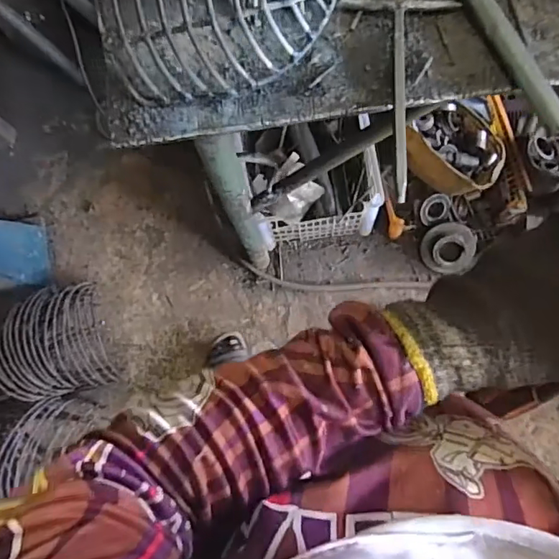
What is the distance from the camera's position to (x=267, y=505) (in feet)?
0.932

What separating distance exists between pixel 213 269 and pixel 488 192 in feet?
2.451

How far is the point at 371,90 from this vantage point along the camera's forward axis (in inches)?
18.46

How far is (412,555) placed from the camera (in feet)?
0.691

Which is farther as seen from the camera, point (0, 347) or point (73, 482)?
point (0, 347)

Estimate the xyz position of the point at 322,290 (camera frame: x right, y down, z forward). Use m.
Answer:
(0.117, 0.023, 1.340)

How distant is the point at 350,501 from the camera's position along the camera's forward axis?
290 millimetres

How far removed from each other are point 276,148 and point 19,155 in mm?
756

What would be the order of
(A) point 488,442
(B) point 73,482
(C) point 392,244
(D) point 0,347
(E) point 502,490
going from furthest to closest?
(C) point 392,244 → (D) point 0,347 → (A) point 488,442 → (E) point 502,490 → (B) point 73,482

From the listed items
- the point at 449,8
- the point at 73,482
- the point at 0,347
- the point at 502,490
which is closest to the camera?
the point at 73,482

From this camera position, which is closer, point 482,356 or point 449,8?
point 482,356

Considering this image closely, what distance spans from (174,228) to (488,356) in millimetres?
1195

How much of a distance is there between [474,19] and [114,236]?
45.56 inches

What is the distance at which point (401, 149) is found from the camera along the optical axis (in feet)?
1.448

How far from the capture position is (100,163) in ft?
4.767

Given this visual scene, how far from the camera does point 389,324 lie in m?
0.314

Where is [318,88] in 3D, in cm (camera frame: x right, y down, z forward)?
(3.9, -18.6, 47.4)

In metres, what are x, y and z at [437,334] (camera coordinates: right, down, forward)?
(0.095, 0.031, 0.304)

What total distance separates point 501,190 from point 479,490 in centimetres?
110.4

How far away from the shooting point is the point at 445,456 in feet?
1.011

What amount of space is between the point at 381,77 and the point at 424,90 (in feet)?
0.145

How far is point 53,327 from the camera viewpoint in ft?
4.087

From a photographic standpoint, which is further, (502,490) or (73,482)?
(502,490)
